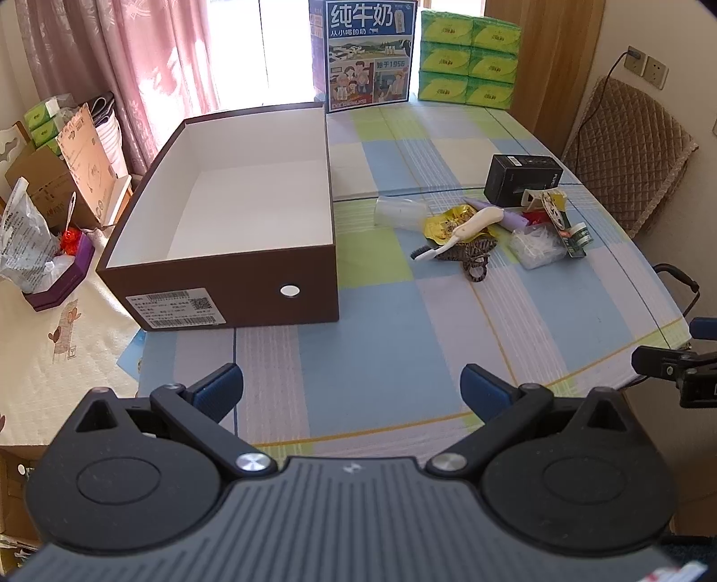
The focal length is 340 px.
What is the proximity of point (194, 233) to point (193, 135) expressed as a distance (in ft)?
0.617

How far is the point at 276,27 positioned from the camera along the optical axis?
1.300 meters

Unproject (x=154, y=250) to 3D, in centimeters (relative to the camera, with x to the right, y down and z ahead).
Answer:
(-26.1, -4.7, 38.7)

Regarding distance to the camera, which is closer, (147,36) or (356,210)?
(356,210)

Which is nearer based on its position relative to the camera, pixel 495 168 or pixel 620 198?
pixel 495 168

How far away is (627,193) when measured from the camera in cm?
73.7

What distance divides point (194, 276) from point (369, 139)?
1.548 feet

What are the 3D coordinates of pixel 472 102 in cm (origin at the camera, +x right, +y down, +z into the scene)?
(31.4, -47.9, 74.3)

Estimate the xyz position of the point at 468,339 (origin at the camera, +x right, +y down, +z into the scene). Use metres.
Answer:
(0.129, 0.060, 0.351)

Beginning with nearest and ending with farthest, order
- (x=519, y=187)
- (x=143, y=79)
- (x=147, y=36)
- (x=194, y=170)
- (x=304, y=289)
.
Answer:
(x=304, y=289), (x=519, y=187), (x=194, y=170), (x=147, y=36), (x=143, y=79)

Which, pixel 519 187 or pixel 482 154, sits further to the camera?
pixel 482 154

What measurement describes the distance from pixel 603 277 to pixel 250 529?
54.5cm

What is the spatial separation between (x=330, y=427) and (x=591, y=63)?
4.335 feet

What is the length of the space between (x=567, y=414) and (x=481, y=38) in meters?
0.867

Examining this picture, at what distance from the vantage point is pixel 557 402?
82 mm

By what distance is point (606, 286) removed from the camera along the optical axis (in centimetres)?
39.5

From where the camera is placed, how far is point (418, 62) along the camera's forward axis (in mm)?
685

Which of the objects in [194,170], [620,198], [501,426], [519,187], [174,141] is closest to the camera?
[501,426]

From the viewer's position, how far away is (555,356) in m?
0.332

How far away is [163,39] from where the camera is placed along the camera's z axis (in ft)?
3.425

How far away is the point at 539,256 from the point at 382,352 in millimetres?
255

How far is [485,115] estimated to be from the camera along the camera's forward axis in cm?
72.3

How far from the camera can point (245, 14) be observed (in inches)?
46.61
